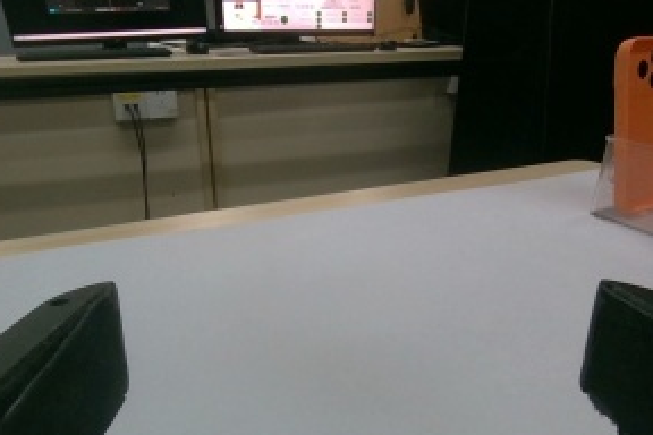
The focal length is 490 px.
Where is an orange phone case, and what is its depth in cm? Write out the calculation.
Position in the image: (649, 53)
Endpoints: (648, 37), (648, 207)
Apparent size = 207 - 37 = 170 px
Physical size ~ 14.7 cm
Distance = focal length * physical size / apparent size = 490 * 14.7 / 170 = 42.4 cm
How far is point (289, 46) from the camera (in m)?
1.680
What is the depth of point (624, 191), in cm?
43.1
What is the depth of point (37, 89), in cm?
120.2
